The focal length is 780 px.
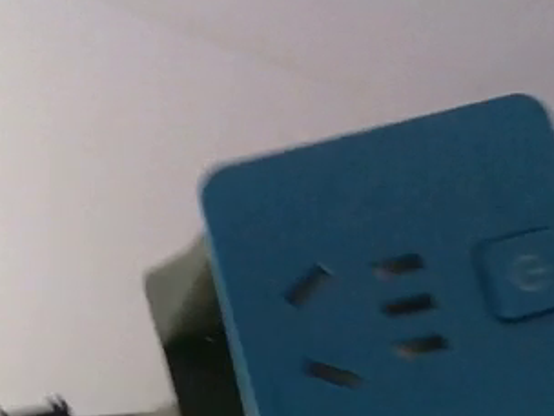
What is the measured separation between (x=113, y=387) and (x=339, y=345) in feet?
1.924

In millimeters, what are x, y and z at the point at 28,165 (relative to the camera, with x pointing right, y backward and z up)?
(-193, -616, 32)

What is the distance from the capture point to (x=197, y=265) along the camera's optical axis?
192 millimetres

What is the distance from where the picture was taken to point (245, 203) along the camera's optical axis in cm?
12.4

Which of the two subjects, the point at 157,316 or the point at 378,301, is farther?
the point at 157,316

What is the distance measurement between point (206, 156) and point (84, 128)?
96 millimetres

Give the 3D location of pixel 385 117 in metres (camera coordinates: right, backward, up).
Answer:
(0.087, -0.632, 0.072)

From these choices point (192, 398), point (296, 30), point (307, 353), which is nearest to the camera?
point (307, 353)

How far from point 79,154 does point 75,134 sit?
1.6 centimetres

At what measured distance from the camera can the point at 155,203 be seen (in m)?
0.632

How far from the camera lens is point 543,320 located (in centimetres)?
11.7

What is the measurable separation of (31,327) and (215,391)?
0.465 metres

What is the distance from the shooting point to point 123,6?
59.4cm

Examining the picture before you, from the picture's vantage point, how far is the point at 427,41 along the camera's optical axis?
2.038ft

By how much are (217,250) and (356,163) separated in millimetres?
26

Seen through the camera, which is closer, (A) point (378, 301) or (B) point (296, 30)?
(A) point (378, 301)

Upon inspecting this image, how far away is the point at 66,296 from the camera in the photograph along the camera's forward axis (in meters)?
0.644

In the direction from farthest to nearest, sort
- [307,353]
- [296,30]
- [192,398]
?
[296,30]
[192,398]
[307,353]

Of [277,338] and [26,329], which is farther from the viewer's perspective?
[26,329]

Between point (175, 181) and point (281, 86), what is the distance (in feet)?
0.368

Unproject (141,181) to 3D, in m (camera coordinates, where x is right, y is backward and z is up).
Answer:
(-0.107, -0.627, 0.020)

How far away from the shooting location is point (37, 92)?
60.4 cm

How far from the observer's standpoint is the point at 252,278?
0.120 meters
